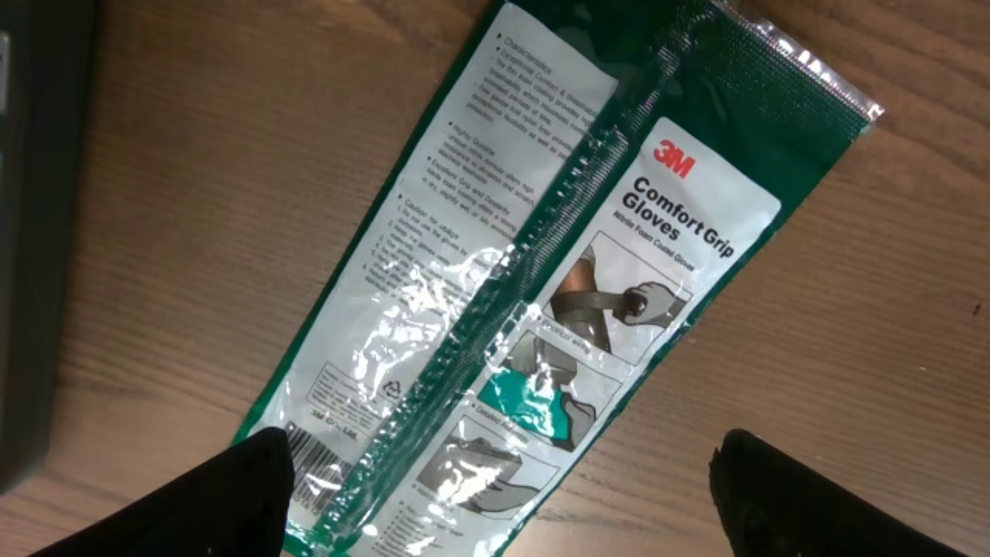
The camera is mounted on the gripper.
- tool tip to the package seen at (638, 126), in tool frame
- Estimate: 0.050m right, 0.043m up and 0.114m forward.
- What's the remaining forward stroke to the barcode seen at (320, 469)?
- The barcode seen at (320, 469): 0.093m.
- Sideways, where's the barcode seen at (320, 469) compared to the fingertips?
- 0.079m left to line up with the barcode seen at (320, 469).
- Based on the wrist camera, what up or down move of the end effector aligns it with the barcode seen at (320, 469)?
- That's 0.103m down, gripper frame.
